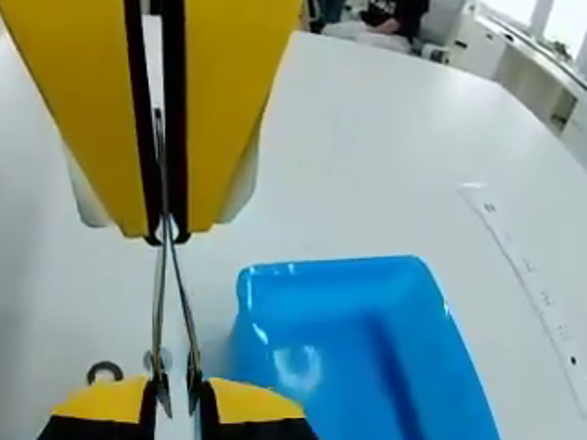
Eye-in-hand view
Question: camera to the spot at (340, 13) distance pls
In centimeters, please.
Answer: 241.3 cm.

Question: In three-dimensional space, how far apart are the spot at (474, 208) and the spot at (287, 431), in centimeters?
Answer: 39.5 cm.

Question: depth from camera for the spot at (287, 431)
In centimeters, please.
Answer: 7.7 cm.

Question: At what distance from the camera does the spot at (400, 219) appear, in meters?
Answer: 0.350 m.

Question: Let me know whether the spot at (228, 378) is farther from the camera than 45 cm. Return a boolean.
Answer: False

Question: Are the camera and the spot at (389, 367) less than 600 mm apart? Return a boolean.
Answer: True

